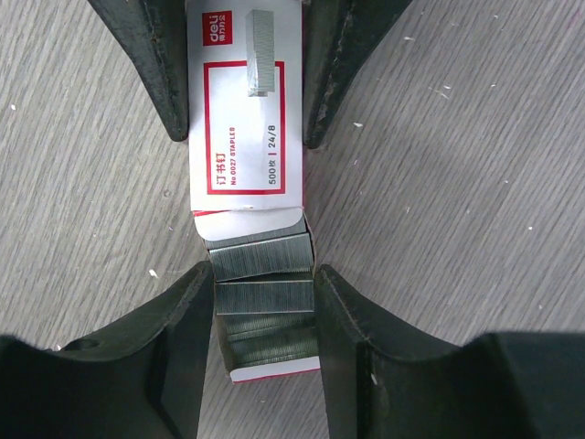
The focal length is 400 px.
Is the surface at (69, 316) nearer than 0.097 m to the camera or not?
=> no
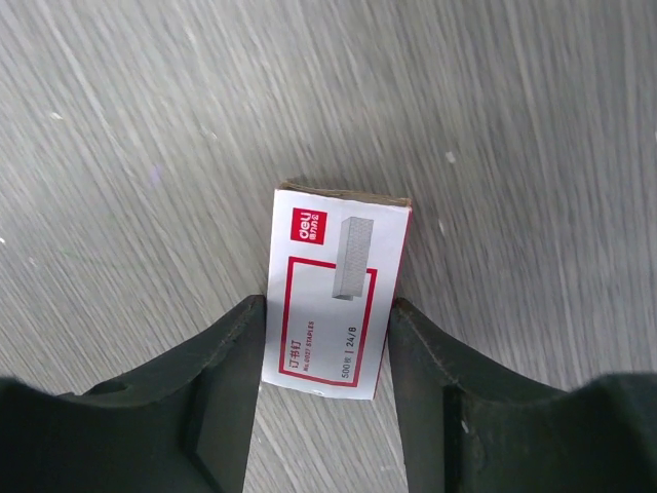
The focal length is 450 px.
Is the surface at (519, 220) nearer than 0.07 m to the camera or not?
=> no
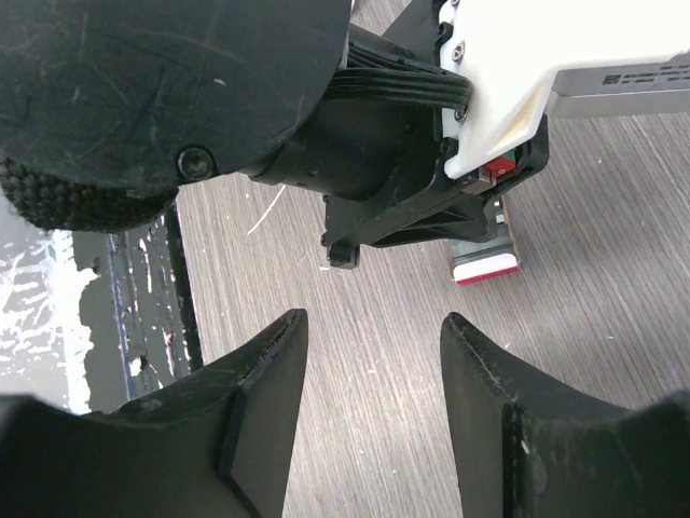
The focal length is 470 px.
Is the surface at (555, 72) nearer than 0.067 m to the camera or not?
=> no
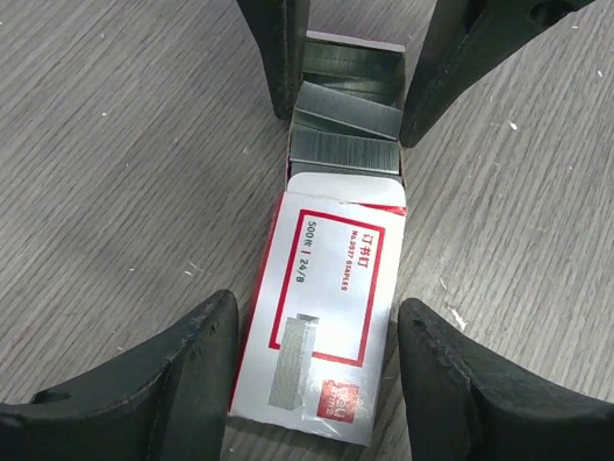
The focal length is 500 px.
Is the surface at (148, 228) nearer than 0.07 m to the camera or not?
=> no
